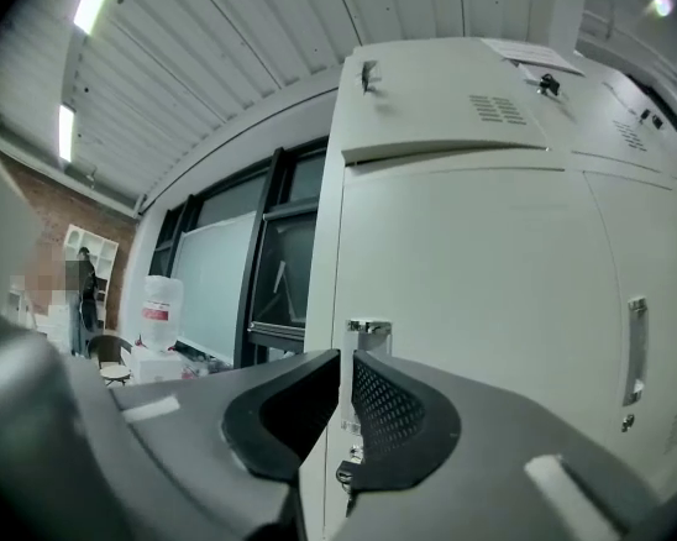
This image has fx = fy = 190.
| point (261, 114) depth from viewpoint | 126.4 cm |
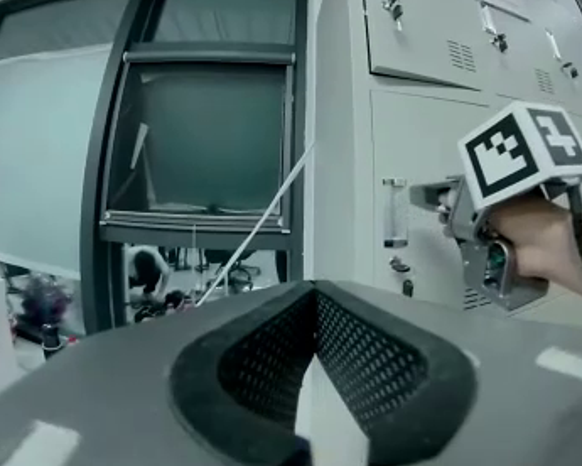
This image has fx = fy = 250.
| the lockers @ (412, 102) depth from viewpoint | 35.8 cm |
